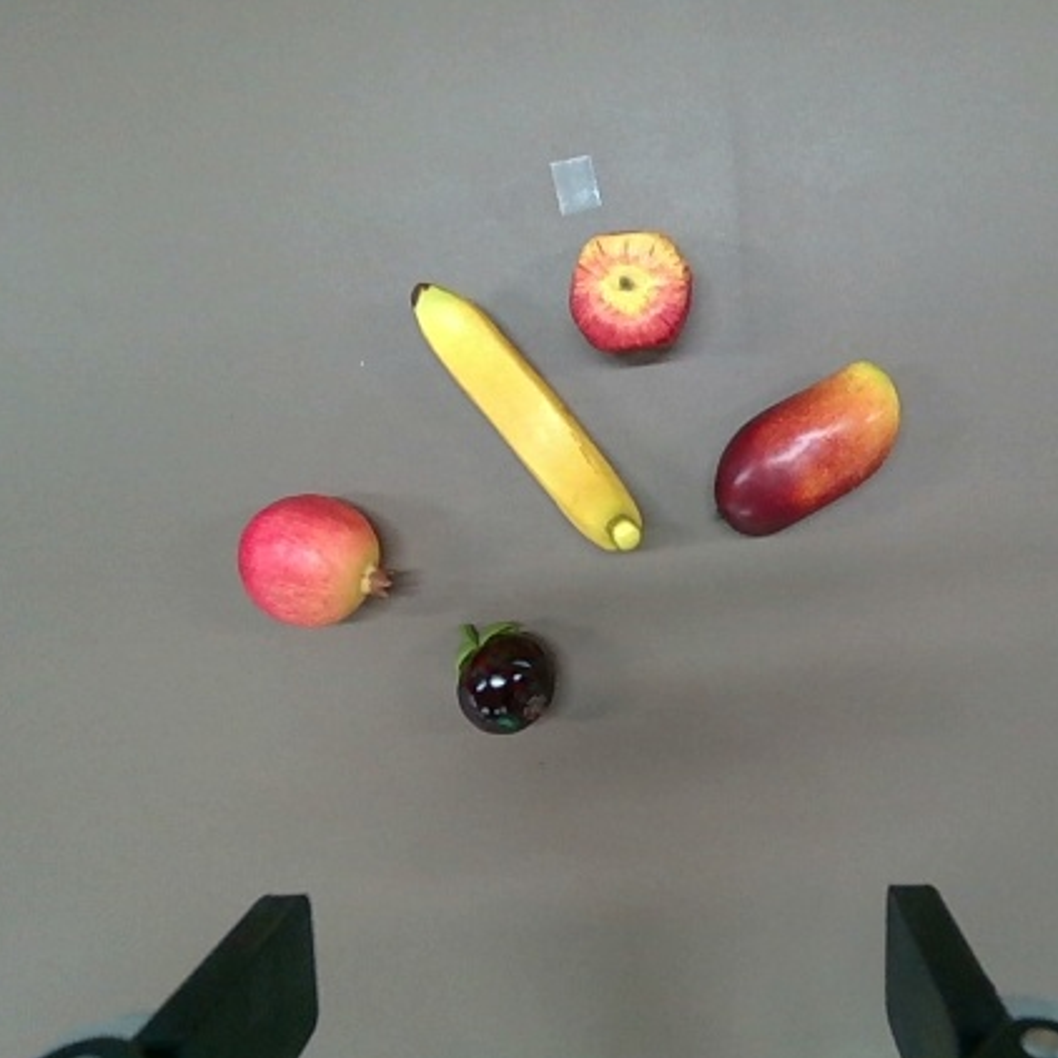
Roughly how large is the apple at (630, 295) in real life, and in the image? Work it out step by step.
True span ≈ 6.2 cm
Opposite edges: (630, 231), (630, 352)
Span in the image = 352 − 231 = 121 px
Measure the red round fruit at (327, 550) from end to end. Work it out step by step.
True span ≈ 7.7 cm
Opposite edges: (247, 591), (373, 528)
Span in the image = √((373 − 247)² + (591 − 528)²) = 141 px
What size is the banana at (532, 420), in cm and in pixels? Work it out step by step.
True span ≈ 19.1 cm
Opposite edges: (420, 283), (636, 547)
Span in the image = √((636 − 420)² + (547 − 283)²) = 341 px
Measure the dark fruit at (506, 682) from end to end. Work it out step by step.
True span ≈ 6.6 cm
Opposite edges: (506, 623), (506, 733)
Span in the image = 733 − 623 = 110 px
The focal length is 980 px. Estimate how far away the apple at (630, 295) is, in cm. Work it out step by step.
Depth = focal length × true span / span in the image = 980 × 6.2 / 121 = 50.2 cm
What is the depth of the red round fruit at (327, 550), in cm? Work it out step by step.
Depth = focal length × true span / span in the image = 980 × 7.7 / 141 = 53.5 cm
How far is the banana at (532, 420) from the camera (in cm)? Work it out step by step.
Depth = focal length × true span / span in the image = 980 × 19.1 / 341 = 54.9 cm
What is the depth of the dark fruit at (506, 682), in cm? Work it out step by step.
Depth = focal length × true span / span in the image = 980 × 6.6 / 110 = 58.8 cm
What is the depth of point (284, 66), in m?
0.553
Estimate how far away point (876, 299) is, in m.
0.571
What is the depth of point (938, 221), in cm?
56.1
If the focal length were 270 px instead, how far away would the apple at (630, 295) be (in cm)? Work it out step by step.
Depth = focal length × true span / span in the image = 270 × 6.2 / 121 = 13.8 cm
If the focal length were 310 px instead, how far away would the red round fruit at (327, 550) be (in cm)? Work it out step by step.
Depth = focal length × true span / span in the image = 310 × 7.7 / 141 = 16.9 cm
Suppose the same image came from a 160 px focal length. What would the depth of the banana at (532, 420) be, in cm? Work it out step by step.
Depth = focal length × true span / span in the image = 160 × 19.1 / 341 = 9.0 cm
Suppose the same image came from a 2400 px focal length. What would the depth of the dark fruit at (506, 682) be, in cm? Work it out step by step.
Depth = focal length × true span / span in the image = 2400 × 6.6 / 110 = 144.0 cm
